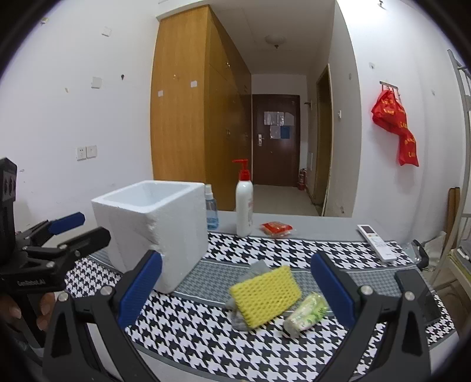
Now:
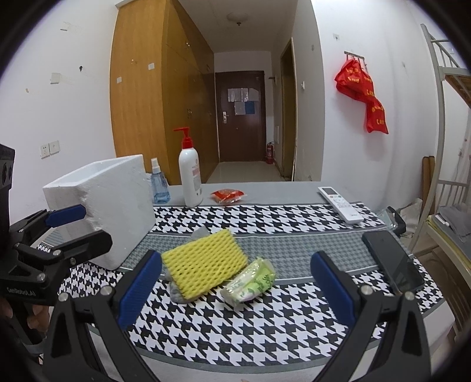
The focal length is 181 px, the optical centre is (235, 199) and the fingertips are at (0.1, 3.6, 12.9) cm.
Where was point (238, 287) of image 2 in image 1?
[300, 318]
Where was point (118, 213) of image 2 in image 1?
[179, 241]
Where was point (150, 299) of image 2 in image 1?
[210, 326]
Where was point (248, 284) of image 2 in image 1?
[307, 316]
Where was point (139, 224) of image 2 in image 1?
[195, 251]
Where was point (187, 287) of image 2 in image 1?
[254, 318]
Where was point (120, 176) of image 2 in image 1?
[184, 205]
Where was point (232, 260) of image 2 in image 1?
[290, 293]
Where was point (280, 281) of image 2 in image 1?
[328, 313]
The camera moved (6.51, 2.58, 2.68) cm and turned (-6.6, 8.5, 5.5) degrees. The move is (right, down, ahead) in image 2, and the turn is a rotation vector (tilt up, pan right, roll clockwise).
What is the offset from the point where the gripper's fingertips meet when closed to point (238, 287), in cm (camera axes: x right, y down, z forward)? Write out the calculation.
Same point in image 1: (300, 318)
Lens distortion: too large to triangulate
Estimated depth ≈ 18.9 cm
Right of the camera ≈ 0.3 cm
Down from the camera ≈ 10.0 cm
Offset = (right, down, depth) - fingertips = (0.3, 10.0, 18.9) - (0.1, 3.6, 12.9) = (0.2, 6.4, 6.0) cm
Between the fingers? no
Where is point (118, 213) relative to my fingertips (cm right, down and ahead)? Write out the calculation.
Same point in image 1: (179, 241)
Lens distortion: too large to triangulate
Estimated depth ≈ 25.8 cm
Right of the camera ≈ -19.9 cm
Down from the camera ≈ 2.3 cm
Offset = (right, down, depth) - fingertips = (-19.9, 2.3, 25.8) - (0.1, 3.6, 12.9) = (-20.0, -1.3, 12.9) cm
Between the fingers? no
